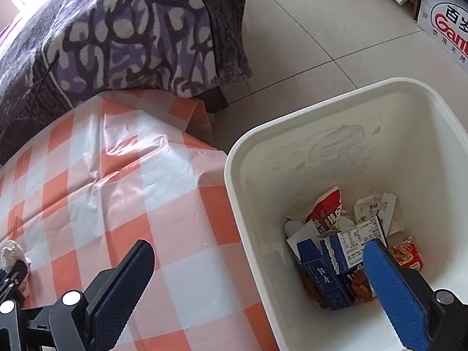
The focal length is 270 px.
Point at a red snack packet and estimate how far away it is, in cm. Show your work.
Location: (325, 212)
Edges: (315, 202), (338, 216)
Size in pixels = sqrt((338 - 315)^2 + (216 - 202)^2) = 27 px
True size ≈ 4.3 cm
Depth = focal length * true size / size in pixels = 270 * 4.3 / 27 = 43.0 cm
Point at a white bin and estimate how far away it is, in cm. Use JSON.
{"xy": [394, 135], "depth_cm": 29.2}
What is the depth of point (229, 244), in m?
0.212
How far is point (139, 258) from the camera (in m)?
0.091
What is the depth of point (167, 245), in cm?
21.3
